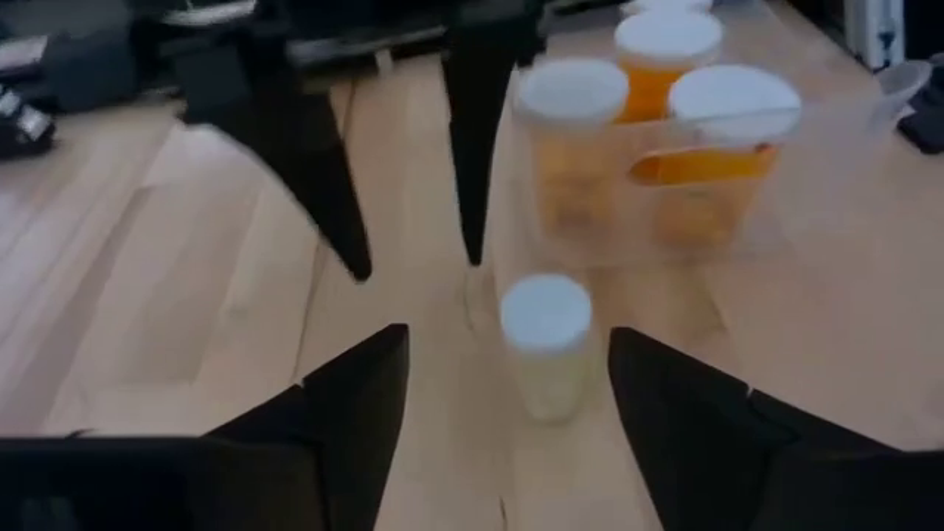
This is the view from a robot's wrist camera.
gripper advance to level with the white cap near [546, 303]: 0.035 meters
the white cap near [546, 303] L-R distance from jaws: right by 0.011 meters
